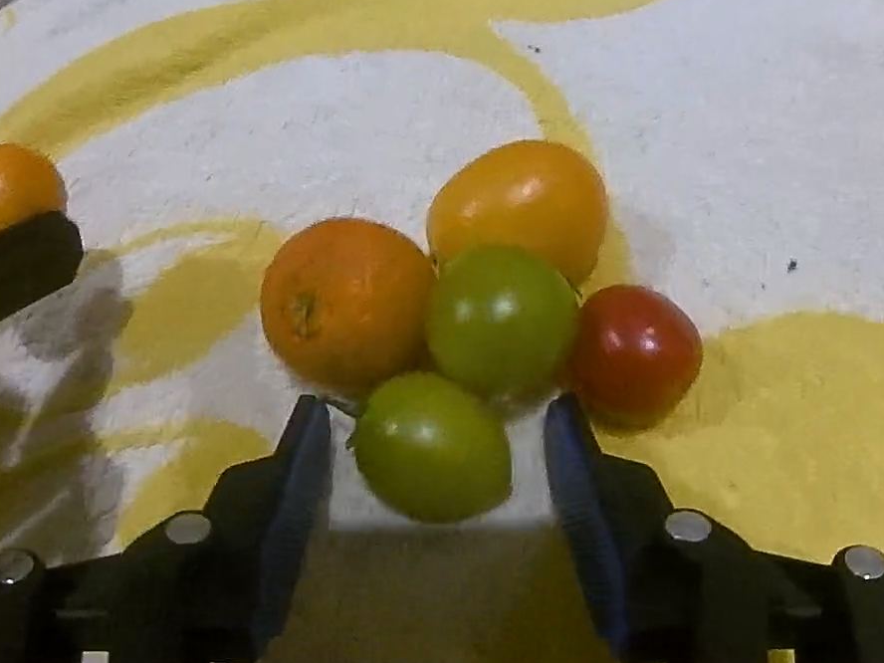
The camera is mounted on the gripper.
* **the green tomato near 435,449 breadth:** 3.3 centimeters.
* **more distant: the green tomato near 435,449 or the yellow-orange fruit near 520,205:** The yellow-orange fruit.
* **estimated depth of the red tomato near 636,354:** 11.2 centimeters.
